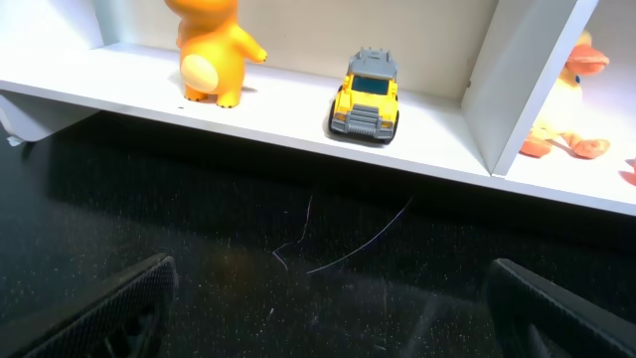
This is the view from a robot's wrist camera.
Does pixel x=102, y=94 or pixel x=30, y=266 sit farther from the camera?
The farther one is pixel x=102, y=94.
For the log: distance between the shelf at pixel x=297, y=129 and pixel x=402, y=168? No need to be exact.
That's roughly 11 centimetres.
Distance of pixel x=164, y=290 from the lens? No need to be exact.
Estimated at 10 centimetres.
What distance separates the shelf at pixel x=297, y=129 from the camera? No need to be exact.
Depth: 32 centimetres.
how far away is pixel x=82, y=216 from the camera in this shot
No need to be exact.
32 centimetres from the camera.
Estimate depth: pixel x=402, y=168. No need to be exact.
30 centimetres.
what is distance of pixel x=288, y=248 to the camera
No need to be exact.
Looks like 31 centimetres.
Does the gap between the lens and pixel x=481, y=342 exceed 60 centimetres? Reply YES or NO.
NO
